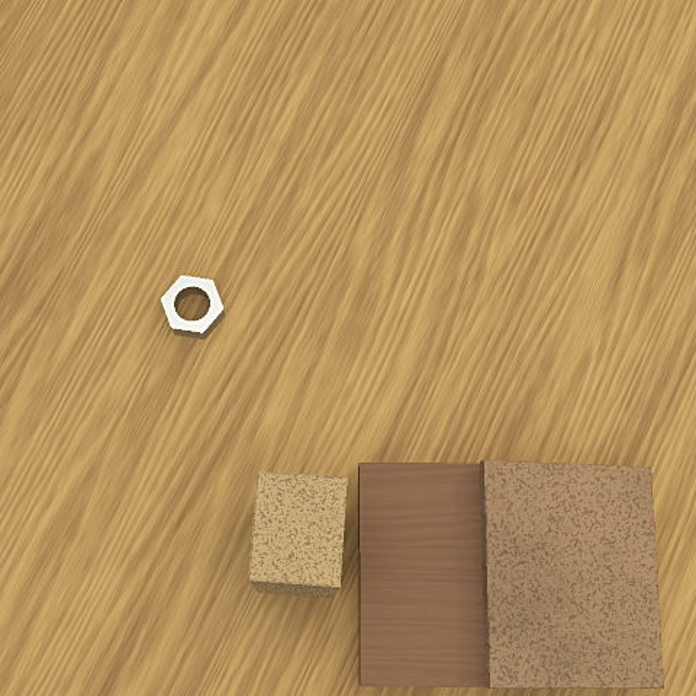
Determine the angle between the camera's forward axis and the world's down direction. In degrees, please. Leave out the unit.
14
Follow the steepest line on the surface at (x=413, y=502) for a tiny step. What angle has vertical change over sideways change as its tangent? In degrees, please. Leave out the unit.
0
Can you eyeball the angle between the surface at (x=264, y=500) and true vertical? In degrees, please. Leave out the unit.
89
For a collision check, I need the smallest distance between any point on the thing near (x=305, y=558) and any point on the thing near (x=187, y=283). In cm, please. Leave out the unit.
8
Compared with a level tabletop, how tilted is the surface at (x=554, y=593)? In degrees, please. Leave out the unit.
13
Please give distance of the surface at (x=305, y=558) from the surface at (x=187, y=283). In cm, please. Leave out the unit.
17
